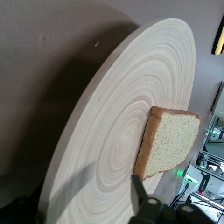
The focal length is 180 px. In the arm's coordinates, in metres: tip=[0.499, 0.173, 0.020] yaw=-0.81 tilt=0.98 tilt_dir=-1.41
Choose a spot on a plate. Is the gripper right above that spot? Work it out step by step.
Plate: pixel (108, 135)
Spot straight below the gripper: (86, 177)
Offset right in the picture ~ 0.040 m
Offset up in the picture ~ 0.023 m
Picture right, in the arm's axes = (cos(yaw), sin(yaw)) = (cos(-0.81), sin(-0.81)) = (0.689, -0.724)
Picture up, in the arm's axes = (-sin(yaw), cos(yaw)) = (0.724, 0.689)
Move = offset right * picture right + offset up * picture up = 0.040 * (0.689, -0.724) + 0.023 * (0.724, 0.689) = (0.044, -0.013) m
New position = tip + move = (0.499, 0.173) + (0.044, -0.013) = (0.543, 0.160) m
Length of the move = sqrt(0.044**2 + (-0.013)**2) = 0.046 m
Lined up (within 0.02 m)? 0.046 >= 0.02, so no
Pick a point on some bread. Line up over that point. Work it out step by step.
Bread: pixel (172, 143)
Spot straight below the gripper: (86, 177)
Offset right in the picture ~ 0.163 m
Offset up in the picture ~ -0.059 m (measured parallel to the ground, though from here the point appears above the landing spot)
Picture right, in the arm's axes = (cos(yaw), sin(yaw)) = (cos(-0.81), sin(-0.81)) = (0.689, -0.724)
Picture up, in the arm's axes = (-sin(yaw), cos(yaw)) = (0.724, 0.689)
Move = offset right * picture right + offset up * picture up = 0.163 * (0.689, -0.724) + (-0.059) * (0.724, 0.689) = (0.070, -0.159) m
New position = tip + move = (0.499, 0.173) + (0.070, -0.159) = (0.569, 0.014) m
Length of the move = sqrt(0.070**2 + (-0.159)**2) = 0.174 m
Lined up before the move (within 0.02 m)? 0.174 >= 0.02, so no
